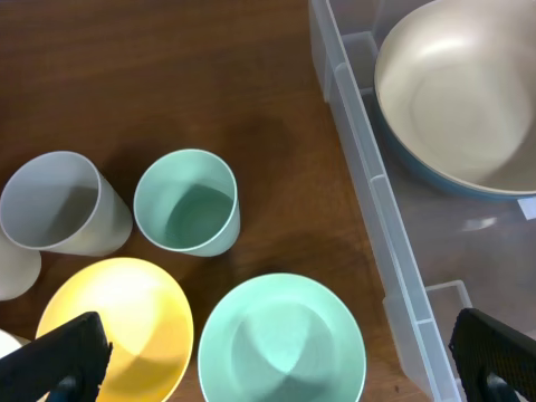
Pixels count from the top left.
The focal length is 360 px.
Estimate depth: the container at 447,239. Somewhere near 328 mm.
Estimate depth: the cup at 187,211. Somewhere near 338 mm.
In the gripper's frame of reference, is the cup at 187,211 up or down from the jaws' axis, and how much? The gripper should go 84 mm down.
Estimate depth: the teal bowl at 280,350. Somewhere near 302 mm.
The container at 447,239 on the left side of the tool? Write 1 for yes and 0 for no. 0
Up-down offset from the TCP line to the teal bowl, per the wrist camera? Around 172 mm down, I think.
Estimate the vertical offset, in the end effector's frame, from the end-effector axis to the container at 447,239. You'd move 103 mm down.
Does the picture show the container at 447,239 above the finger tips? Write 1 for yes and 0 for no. 1.
